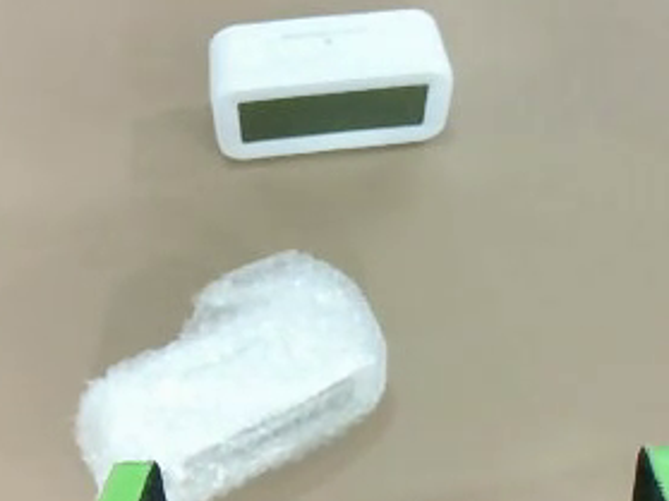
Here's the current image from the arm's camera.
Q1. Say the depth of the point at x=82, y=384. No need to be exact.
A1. It's about 46 cm away.

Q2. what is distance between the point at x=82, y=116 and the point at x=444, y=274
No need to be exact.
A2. About 25 cm.

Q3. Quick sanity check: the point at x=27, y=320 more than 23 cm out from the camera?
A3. Yes

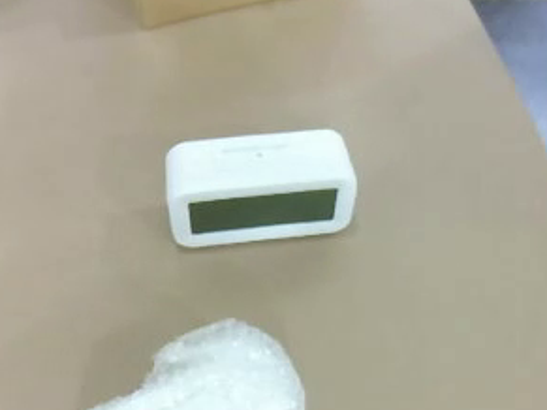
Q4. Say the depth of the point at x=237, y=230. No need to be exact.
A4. It's about 51 cm away.

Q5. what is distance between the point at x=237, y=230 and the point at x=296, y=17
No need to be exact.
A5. About 28 cm.

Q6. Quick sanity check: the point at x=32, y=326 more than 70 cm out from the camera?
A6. No

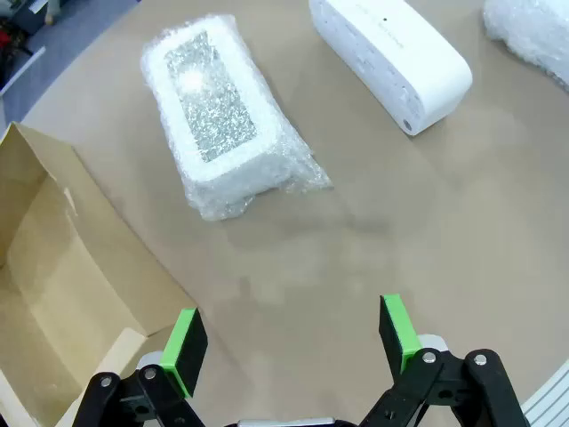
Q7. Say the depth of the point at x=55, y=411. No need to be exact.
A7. It's about 21 cm away.

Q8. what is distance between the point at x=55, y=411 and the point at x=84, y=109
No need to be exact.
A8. About 32 cm.

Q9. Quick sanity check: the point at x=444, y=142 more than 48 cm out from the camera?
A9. No

